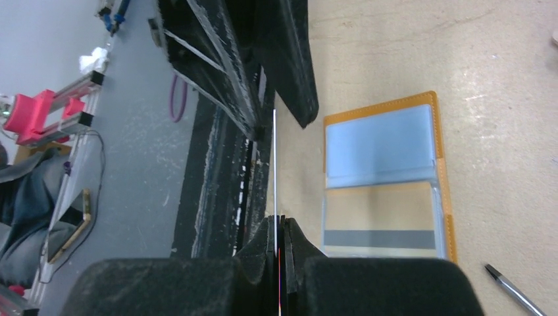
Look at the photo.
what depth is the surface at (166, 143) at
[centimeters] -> About 44.7 cm.
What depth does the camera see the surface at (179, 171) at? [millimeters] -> Its depth is about 407 mm.
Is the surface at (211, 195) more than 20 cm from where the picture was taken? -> yes
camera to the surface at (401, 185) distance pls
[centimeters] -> Roughly 22.0 cm from the viewpoint.
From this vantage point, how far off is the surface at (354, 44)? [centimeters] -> I'd say 29.8 cm.
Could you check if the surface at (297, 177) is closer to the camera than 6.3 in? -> no
